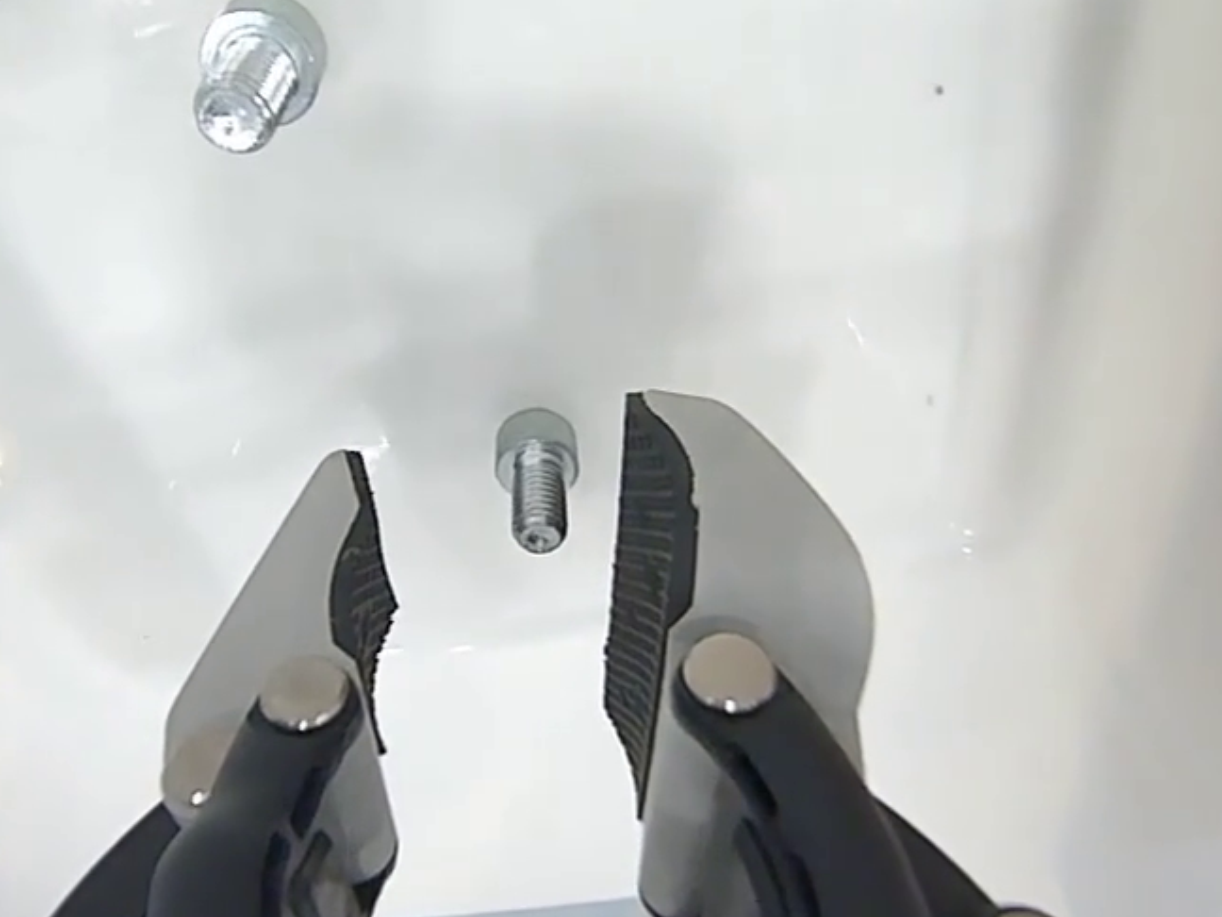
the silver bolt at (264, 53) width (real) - 1.3 cm.
